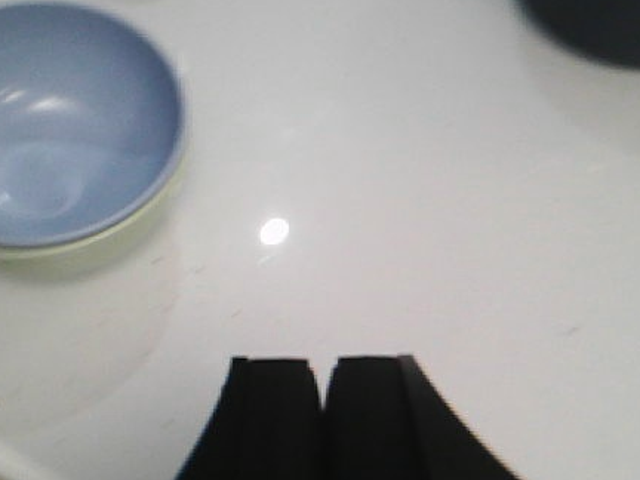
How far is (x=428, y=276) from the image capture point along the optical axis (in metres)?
0.397

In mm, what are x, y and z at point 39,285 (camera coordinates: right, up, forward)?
(-142, -23, 371)

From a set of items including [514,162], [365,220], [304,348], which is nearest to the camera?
[304,348]

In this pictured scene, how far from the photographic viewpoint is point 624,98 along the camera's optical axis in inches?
19.14

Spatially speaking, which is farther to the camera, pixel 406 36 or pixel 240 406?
pixel 406 36

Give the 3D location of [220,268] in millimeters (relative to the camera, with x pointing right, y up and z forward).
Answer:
(-53, -15, 386)

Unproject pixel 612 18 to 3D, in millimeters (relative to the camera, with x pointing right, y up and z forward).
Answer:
(188, 142, 470)

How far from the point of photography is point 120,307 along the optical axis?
1.208 feet

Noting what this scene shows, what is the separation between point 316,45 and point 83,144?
0.581 feet

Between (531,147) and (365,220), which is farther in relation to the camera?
(531,147)

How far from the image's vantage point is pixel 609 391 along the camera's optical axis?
0.370 metres

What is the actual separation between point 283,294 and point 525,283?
0.132 meters

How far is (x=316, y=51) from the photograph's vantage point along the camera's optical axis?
1.595 ft

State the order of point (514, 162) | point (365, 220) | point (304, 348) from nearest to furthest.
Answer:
1. point (304, 348)
2. point (365, 220)
3. point (514, 162)

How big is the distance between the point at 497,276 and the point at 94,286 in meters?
0.214

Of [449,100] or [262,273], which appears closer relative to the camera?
[262,273]

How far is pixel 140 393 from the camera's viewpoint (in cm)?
34.6

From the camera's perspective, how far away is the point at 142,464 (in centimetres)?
32.8

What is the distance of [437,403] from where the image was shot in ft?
0.329

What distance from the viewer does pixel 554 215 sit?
427mm

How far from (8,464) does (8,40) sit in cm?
20.5

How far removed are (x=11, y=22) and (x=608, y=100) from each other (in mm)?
366

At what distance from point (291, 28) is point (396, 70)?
7.9cm
